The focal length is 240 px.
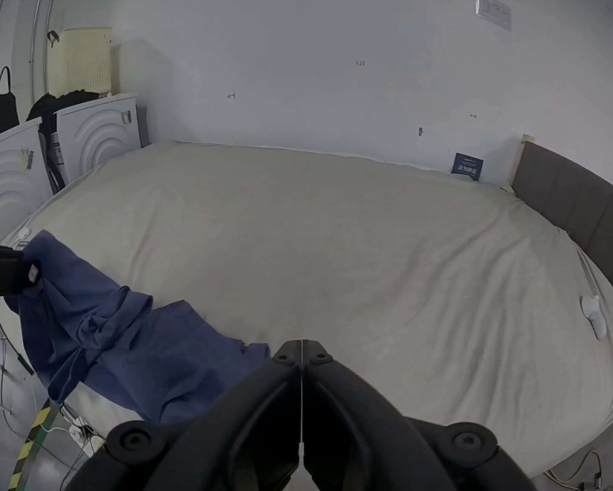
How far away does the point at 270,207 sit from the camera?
1.866 ft

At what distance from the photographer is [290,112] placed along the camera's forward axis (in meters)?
1.086

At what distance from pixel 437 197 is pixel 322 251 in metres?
0.520

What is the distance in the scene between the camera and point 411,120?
3.309 ft

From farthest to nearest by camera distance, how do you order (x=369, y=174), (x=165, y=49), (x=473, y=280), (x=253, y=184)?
1. (x=165, y=49)
2. (x=369, y=174)
3. (x=253, y=184)
4. (x=473, y=280)

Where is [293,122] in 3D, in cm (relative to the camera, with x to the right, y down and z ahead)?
(-6.2, -61.7, 111.3)

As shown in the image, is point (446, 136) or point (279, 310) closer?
point (279, 310)

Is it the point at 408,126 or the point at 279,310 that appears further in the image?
the point at 408,126

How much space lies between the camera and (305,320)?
32.2 centimetres

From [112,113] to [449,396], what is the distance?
161.6 centimetres

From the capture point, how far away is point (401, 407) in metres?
0.226

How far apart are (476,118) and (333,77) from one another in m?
0.759

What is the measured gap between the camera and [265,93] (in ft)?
3.430

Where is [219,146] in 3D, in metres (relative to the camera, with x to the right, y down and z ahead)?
(-0.420, -0.475, 1.049)

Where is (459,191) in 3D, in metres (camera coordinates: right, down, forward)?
(0.596, -0.206, 0.805)

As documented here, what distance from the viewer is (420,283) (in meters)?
0.393

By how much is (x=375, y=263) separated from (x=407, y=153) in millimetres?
927

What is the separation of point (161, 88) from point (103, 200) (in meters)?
0.984

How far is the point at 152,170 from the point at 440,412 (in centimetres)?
103.3

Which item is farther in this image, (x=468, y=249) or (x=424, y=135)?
(x=424, y=135)

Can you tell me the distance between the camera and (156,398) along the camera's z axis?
175 mm

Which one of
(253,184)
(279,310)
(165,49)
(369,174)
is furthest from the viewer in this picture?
(165,49)

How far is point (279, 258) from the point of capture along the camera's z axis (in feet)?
1.380
